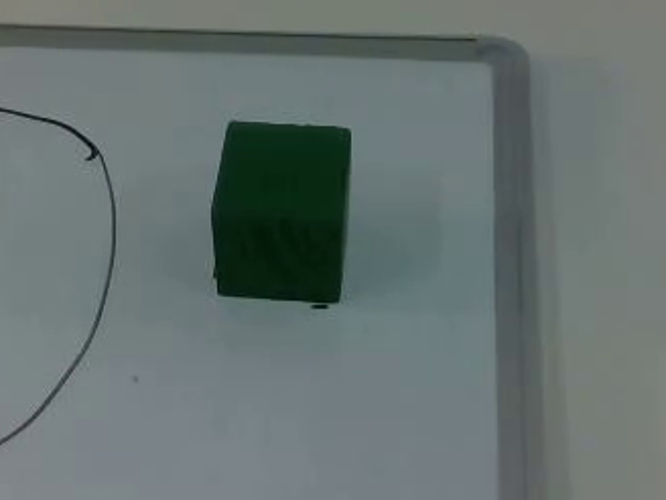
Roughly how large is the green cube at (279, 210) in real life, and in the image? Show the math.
Physical size ≈ 6.8 cm
Edge pixels: (274, 299), (285, 125)
Size in the image = √((285 − 274)² + (299 − 125)²) = 174 px
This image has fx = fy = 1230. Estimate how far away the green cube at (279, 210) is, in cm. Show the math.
Distance from the camera = focal length × physical size ÷ size in the image = 1230 × 6.8 ÷ 174 = 48.1 cm
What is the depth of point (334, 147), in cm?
47.0
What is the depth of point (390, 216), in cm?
51.6
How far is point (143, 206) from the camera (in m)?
0.52
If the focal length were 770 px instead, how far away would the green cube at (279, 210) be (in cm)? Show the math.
Distance from the camera = focal length × physical size ÷ size in the image = 770 × 6.8 ÷ 174 = 30.1 cm
